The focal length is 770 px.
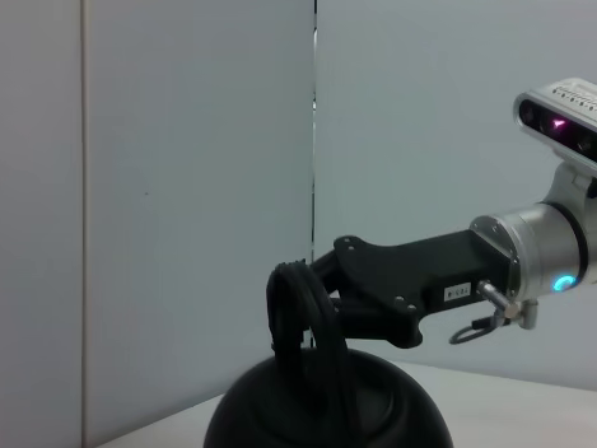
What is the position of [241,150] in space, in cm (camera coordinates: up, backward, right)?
(7.9, -82.5, -6.1)

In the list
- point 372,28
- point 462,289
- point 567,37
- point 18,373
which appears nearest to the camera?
point 462,289

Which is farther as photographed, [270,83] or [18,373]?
[270,83]

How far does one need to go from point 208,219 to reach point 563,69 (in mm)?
405

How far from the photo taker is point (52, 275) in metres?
0.60

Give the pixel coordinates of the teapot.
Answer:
[326,447]

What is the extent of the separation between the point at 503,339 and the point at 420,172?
210mm

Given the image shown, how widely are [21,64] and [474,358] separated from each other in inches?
23.55

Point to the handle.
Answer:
(294, 311)

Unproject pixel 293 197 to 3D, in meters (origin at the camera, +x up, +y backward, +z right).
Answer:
(0.031, -0.931, -0.006)

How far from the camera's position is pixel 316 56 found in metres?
0.96

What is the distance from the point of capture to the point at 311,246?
3.208 feet

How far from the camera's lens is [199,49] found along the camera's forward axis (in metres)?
0.75

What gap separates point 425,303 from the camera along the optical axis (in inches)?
18.43

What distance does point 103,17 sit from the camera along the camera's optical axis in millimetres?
635

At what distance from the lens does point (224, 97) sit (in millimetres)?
794

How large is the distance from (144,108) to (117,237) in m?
0.12

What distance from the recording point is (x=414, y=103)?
2.988ft

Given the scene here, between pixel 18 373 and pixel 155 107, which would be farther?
pixel 155 107
